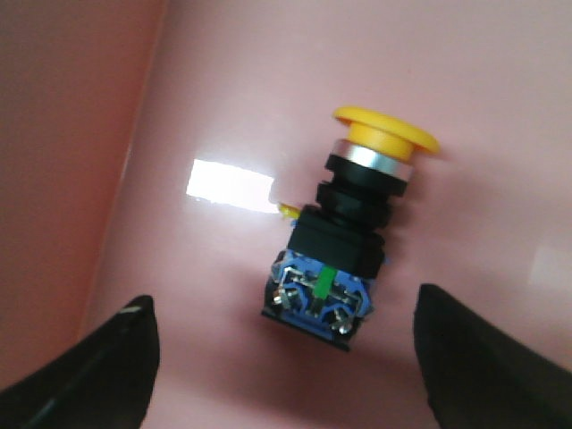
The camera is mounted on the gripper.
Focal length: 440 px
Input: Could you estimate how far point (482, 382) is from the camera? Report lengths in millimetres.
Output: About 82 mm.
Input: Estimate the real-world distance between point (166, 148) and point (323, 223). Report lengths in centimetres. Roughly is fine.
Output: It comes to 7 cm.
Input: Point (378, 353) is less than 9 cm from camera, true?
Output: no
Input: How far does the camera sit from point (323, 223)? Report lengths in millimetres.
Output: Point (323, 223) sits about 156 mm away.
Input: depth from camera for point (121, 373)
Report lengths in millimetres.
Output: Estimated at 92 mm.
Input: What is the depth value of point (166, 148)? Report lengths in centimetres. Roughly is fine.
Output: Somewhere near 18 cm.
